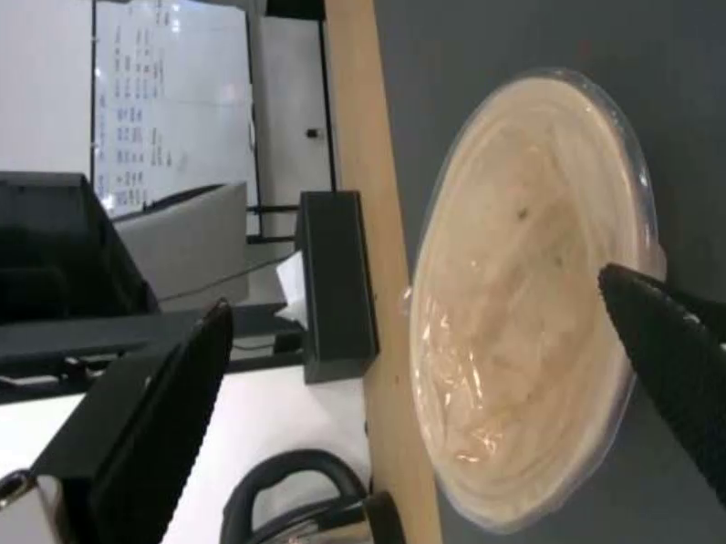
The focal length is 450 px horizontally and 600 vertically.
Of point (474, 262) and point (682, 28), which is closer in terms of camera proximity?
point (682, 28)

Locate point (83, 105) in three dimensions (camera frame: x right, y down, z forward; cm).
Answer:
(-159.0, -71.7, 252.5)

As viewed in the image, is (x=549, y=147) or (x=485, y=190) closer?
(x=549, y=147)

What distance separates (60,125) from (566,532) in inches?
115.99

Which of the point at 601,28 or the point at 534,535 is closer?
the point at 601,28

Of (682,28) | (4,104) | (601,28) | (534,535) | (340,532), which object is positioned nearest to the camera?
(682,28)

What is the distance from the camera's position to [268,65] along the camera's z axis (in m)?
3.123

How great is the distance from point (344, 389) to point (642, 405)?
0.544 metres

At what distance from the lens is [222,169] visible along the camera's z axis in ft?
8.706

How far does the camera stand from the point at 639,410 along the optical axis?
224 millimetres

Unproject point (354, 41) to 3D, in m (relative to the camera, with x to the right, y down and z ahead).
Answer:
(-0.012, -0.272, 0.686)

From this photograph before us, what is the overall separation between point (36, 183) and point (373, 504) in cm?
57.6

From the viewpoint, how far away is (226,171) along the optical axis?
266.5 centimetres

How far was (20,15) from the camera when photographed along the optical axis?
2.520 meters

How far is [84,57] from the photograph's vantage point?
8.423ft

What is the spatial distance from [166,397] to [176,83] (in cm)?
293.0

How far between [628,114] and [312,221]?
48.4cm

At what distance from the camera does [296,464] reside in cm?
61.5

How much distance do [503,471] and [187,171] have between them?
8.668 feet

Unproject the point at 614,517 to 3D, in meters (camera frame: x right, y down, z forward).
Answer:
(0.141, 0.103, 0.244)

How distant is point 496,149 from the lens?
0.712ft

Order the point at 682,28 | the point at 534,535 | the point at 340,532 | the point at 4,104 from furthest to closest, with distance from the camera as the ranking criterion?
1. the point at 4,104
2. the point at 340,532
3. the point at 534,535
4. the point at 682,28

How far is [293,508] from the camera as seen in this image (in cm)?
62.8
